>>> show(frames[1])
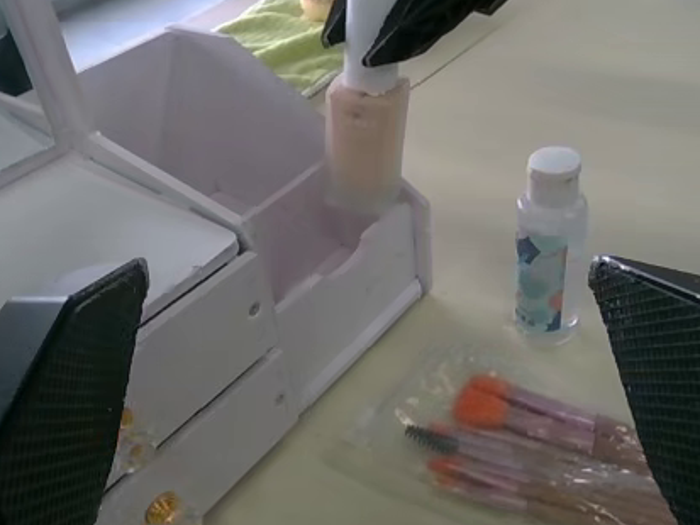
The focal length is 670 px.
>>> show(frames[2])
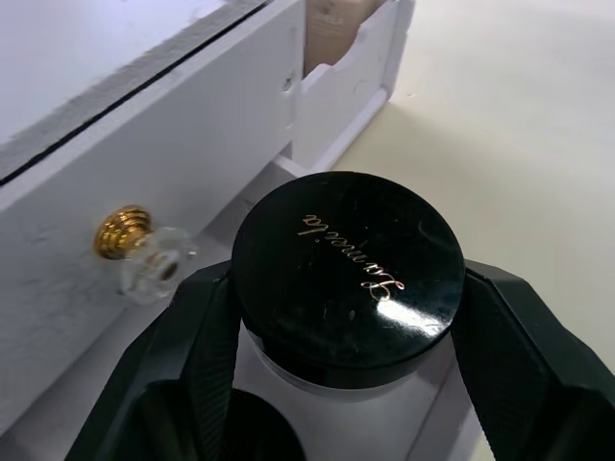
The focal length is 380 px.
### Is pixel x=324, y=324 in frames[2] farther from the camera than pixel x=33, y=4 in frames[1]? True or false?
false

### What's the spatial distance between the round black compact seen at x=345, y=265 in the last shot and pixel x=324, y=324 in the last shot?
around 1.3 centimeters

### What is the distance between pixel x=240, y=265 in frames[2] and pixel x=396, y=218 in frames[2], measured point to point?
around 3.6 centimeters

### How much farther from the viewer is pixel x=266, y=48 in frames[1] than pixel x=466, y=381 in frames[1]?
around 31.3 centimeters

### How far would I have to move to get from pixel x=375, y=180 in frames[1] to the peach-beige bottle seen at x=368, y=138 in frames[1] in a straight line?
around 2.6 centimeters

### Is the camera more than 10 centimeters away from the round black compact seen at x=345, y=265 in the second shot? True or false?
false

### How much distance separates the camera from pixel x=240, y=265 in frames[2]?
around 8.0 centimeters

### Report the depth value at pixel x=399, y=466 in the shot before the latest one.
around 30.0 centimeters

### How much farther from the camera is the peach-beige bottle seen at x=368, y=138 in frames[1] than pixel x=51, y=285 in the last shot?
24.7 centimeters

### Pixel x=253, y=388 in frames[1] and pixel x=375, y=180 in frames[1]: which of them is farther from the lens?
pixel x=375, y=180 in frames[1]

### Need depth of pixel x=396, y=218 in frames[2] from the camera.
around 8.6 centimeters

